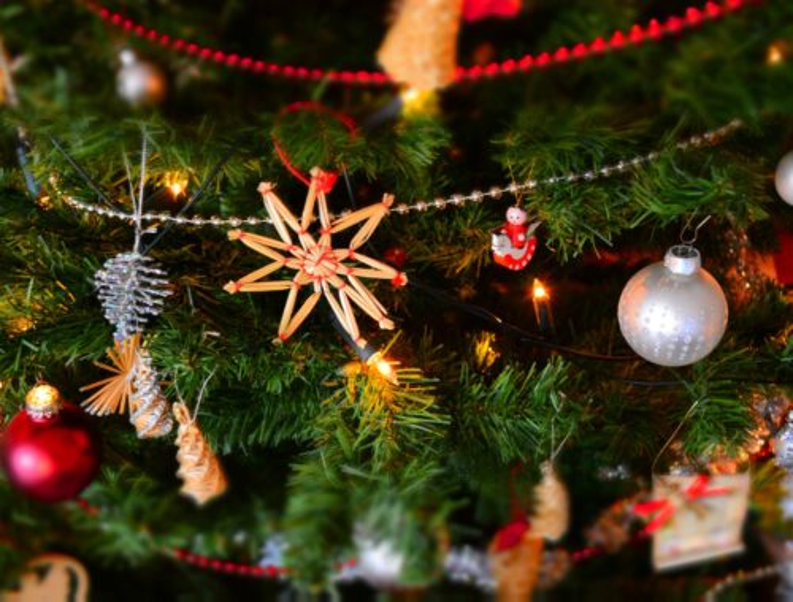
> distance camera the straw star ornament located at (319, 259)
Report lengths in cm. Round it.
66 cm
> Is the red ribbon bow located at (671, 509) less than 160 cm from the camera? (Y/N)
Y
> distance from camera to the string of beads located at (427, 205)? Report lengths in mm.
669 mm
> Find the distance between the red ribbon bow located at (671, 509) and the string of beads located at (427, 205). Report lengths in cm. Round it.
21 cm
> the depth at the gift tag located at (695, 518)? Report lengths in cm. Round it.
64 cm
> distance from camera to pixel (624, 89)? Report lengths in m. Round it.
0.59 m
